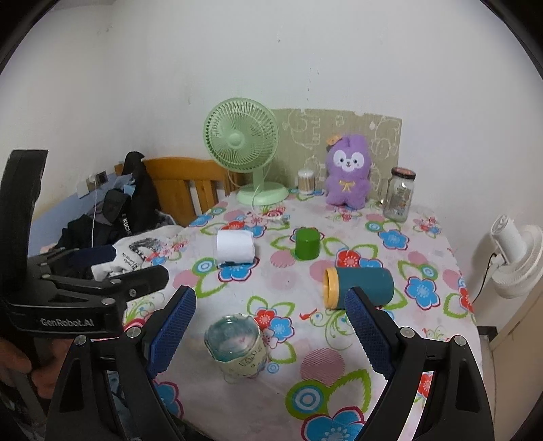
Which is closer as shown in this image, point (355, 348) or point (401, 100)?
point (355, 348)

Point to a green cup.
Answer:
(307, 243)

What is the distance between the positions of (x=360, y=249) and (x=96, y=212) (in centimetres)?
130.4

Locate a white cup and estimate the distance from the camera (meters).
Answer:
(235,247), 0.379 meters

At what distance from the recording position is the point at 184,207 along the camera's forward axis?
992mm

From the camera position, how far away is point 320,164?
661 millimetres

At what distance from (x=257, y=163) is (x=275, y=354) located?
46.5 cm

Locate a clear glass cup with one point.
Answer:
[238,344]

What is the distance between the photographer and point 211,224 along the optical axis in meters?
0.56

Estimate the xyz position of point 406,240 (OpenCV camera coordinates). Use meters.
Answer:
(0.333, 0.019, 0.433)

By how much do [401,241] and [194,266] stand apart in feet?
1.57

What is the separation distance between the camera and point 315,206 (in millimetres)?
606

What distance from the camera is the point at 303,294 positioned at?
1.099 ft

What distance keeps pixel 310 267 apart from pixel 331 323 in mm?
129

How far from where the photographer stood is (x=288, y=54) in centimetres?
48.8

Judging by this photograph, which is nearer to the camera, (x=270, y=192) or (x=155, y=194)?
(x=270, y=192)

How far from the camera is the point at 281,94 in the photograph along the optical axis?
1.891ft

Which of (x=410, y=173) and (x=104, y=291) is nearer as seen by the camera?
(x=104, y=291)

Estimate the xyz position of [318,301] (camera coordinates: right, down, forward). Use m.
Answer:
(0.079, 0.112, 0.320)

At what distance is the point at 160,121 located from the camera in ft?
2.62
